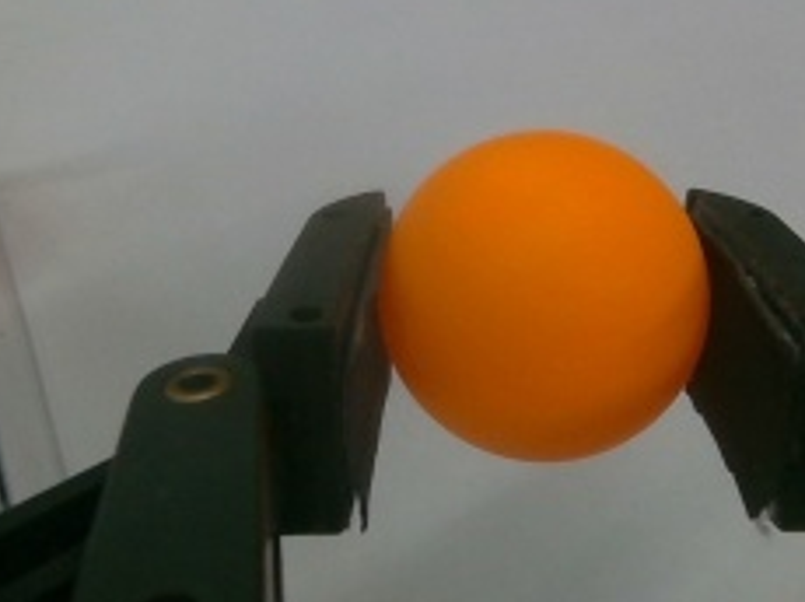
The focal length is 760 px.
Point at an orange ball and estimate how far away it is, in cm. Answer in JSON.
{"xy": [547, 271], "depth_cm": 6.8}
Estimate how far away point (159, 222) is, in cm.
21.1
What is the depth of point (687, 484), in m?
0.193
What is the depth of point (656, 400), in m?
0.075
